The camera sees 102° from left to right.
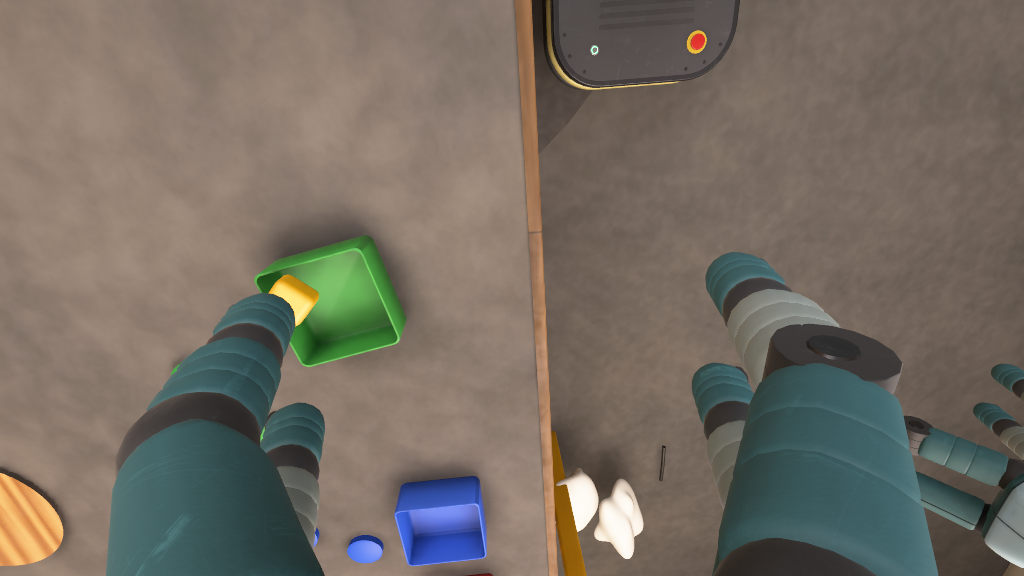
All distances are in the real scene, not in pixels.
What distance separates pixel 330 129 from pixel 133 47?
0.650 ft

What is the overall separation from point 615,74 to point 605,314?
2.703 feet

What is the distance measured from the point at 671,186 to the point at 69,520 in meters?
1.58

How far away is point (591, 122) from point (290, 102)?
1005mm

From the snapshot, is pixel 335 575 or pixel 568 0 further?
pixel 568 0

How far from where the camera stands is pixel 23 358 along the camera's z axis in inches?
21.89

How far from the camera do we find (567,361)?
162.7cm

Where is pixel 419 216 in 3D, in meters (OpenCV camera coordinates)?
(-0.113, -0.087, 0.512)

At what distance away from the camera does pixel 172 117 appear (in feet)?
1.49

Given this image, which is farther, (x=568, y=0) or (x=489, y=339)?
(x=568, y=0)

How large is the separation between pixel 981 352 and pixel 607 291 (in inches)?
64.03

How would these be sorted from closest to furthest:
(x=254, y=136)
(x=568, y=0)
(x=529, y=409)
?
(x=254, y=136) → (x=529, y=409) → (x=568, y=0)

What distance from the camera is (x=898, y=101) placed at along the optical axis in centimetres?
131.1

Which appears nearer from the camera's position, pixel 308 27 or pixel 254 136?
pixel 308 27

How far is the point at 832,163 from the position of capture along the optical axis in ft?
4.52

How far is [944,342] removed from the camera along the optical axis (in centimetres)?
170.0

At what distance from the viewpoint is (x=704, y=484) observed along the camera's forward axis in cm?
194.6

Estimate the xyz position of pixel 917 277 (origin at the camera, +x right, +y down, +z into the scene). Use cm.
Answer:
(151.7, -3.9, 157.0)

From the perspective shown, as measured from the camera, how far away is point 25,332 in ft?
1.78

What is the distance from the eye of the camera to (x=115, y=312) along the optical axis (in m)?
0.54

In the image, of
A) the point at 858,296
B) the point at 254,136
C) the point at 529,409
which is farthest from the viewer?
the point at 858,296

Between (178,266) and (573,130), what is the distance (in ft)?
3.54

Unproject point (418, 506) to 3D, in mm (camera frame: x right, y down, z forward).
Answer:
(-142, 333, 639)
